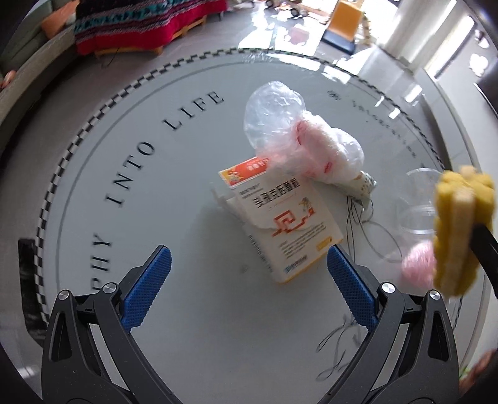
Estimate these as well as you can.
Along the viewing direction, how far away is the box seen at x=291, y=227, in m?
0.140 m
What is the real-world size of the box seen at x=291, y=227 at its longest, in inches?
3.8 in
